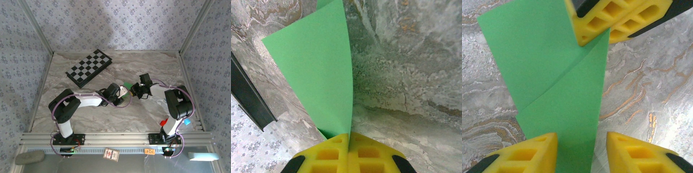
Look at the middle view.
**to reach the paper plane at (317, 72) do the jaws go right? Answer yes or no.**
no

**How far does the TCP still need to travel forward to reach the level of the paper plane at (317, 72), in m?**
0.022m

